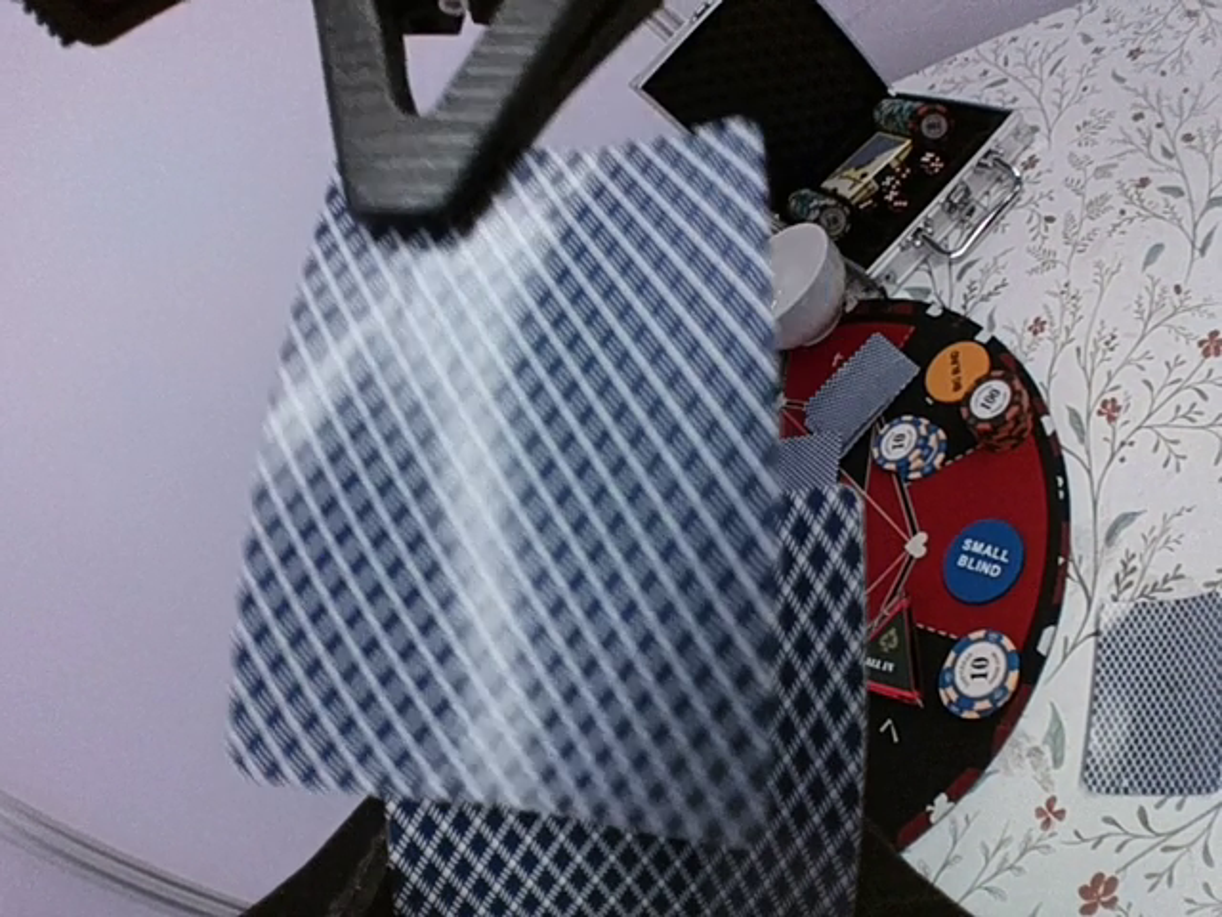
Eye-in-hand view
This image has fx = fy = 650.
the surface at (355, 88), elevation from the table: 33.6 cm
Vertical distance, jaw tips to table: 25.1 cm
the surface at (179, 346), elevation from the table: 44.3 cm
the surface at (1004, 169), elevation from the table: 1.9 cm
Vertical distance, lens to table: 31.7 cm
